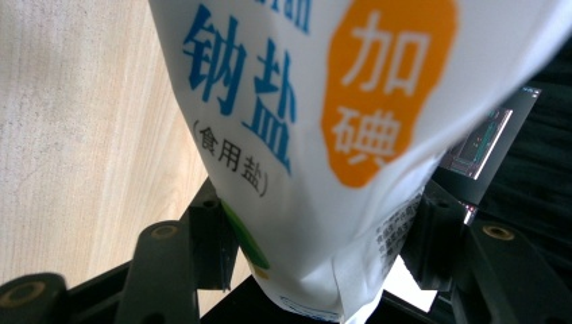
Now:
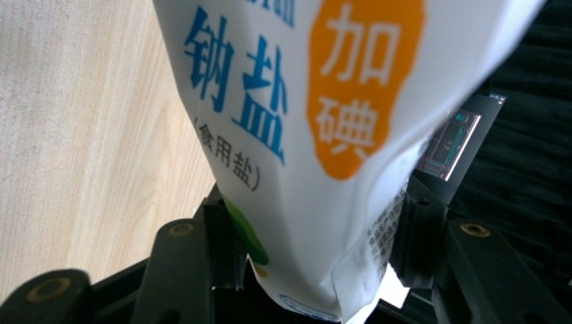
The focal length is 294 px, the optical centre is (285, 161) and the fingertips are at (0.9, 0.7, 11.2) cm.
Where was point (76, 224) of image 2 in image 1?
[98, 220]
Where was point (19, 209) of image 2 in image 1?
[44, 205]
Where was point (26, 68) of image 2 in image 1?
[46, 64]
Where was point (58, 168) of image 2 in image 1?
[80, 164]
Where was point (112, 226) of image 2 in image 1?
[134, 222]
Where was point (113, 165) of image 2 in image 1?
[134, 162]
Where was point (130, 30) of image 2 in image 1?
[146, 26]
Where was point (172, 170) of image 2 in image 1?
[191, 168]
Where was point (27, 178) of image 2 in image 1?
[50, 174]
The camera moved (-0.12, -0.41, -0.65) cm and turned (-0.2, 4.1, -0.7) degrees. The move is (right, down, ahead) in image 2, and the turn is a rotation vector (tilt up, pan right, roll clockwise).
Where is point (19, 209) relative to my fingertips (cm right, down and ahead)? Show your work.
In image 1: (44, 205)
Lens distortion: small
Corrected for the turn = (44, 205) rotated by (0.2, -4.1, 0.7) degrees = (6, 204)
Parallax in x = 6 - 19 = -13 px
Pixels from centre = 6 - 285 = -279 px
Depth = (focal length * move right - pixels from centre * move ahead) / parallax = (294 * (-0.12) - (-279) * (-0.65)) / (-13) = (-35.28 - 181.35) / (-13) = -216.63 / (-13) = 16.7 cm
Right of the camera ≈ -15.3 cm
Down from the camera ≈ 2.8 cm
From the fingertips = (right, down, depth) - fingertips = (-15.3, 2.8, 16.7) - (0.9, 0.7, 11.2) = (-16.2, 2.1, 5.5) cm
Between the fingers? no
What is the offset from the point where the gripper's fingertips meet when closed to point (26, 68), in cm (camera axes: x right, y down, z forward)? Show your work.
In image 1: (46, 64)
Lens distortion: small
Corrected for the turn = (46, 64) rotated by (0.2, -4.1, 0.7) degrees = (10, 53)
Parallax in x = 10 - 26 = -16 px
Pixels from centre = 10 - 285 = -275 px
Depth = (focal length * move right - pixels from centre * move ahead) / parallax = (294 * (-0.12) - (-275) * (-0.65)) / (-16) = (-35.28 - 178.75) / (-16) = -214.03 / (-16) = 13.4 cm
Right of the camera = (x - centre x) * depth / focal length = (26 - 285) * 13.4 / 294 = -11.8 cm
Down from the camera = (y - centre y) * depth / focal length = (68 - 161) * 13.4 / 294 = -4.2 cm
From the fingertips = (right, down, depth) - fingertips = (-11.8, -4.2, 13.4) - (0.9, 0.7, 11.2) = (-12.7, -4.9, 2.2) cm
Between the fingers? no
